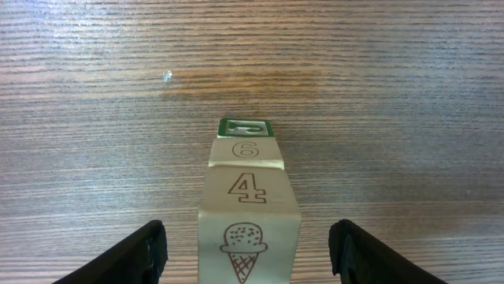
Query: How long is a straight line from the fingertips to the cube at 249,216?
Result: 25 mm away.
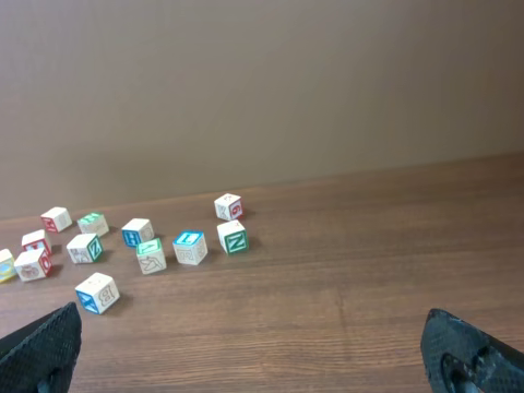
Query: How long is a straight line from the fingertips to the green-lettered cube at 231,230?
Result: 357 mm away.
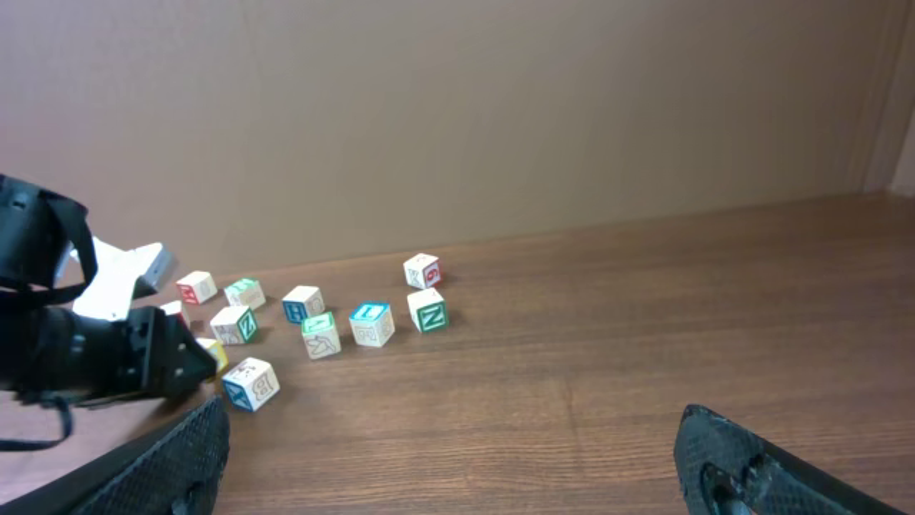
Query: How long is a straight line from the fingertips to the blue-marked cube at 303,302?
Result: 428 mm away.
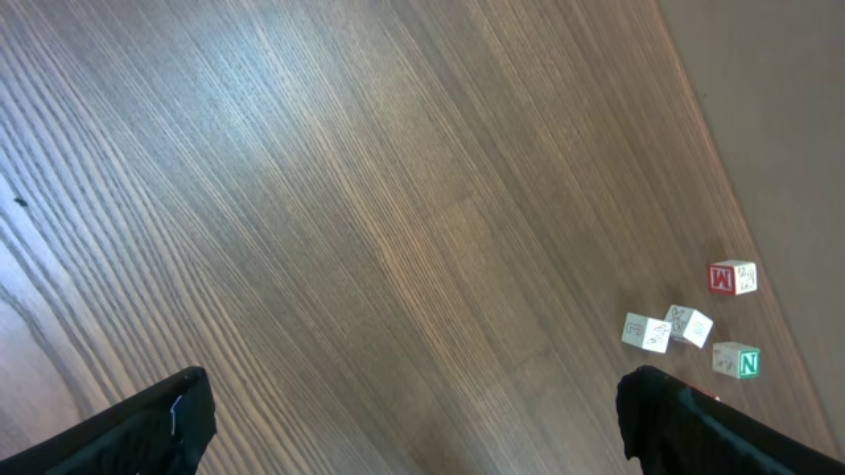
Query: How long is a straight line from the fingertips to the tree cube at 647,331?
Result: 385 mm away.
